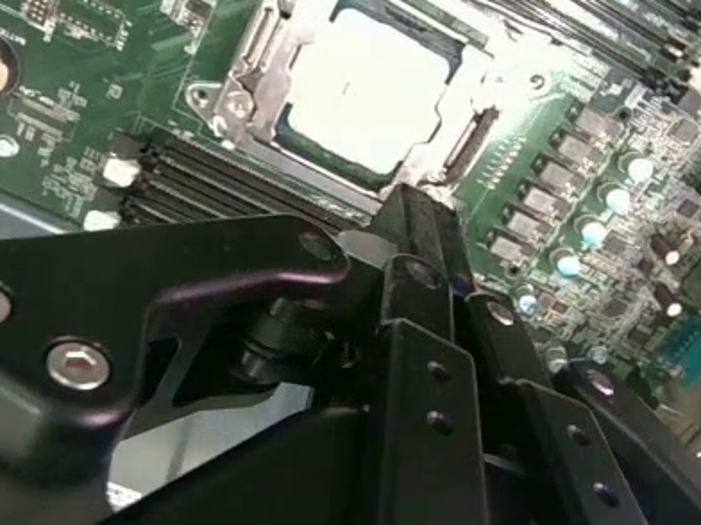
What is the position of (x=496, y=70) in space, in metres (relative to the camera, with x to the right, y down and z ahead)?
(0.047, -0.062, 0.228)

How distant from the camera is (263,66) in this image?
0.225 metres

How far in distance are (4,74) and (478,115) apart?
0.154 meters

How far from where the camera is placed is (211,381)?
0.348 feet

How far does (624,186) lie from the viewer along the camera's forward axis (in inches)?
9.69

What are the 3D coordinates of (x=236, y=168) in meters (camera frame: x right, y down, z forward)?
(-0.039, -0.033, 0.247)

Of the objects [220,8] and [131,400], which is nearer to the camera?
[131,400]

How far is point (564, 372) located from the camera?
119 mm

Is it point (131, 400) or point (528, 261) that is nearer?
point (131, 400)

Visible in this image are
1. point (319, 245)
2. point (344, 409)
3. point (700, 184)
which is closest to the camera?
point (344, 409)

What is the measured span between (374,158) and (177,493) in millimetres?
179

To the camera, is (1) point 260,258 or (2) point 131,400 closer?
(2) point 131,400

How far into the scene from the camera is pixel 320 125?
231 millimetres

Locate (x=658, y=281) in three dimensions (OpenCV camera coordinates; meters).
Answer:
(0.117, 0.007, 0.264)

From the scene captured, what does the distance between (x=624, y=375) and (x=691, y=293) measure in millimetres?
46

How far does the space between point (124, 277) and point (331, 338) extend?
0.039 meters

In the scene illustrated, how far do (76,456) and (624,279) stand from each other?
0.236 m

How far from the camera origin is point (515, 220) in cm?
24.7

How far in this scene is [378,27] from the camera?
8.50 inches

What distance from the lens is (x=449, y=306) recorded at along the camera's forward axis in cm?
11.8

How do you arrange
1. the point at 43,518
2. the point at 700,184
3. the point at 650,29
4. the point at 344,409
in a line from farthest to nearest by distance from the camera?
the point at 700,184, the point at 650,29, the point at 344,409, the point at 43,518

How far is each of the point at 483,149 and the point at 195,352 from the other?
164 millimetres

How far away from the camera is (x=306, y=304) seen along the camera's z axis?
0.352 ft
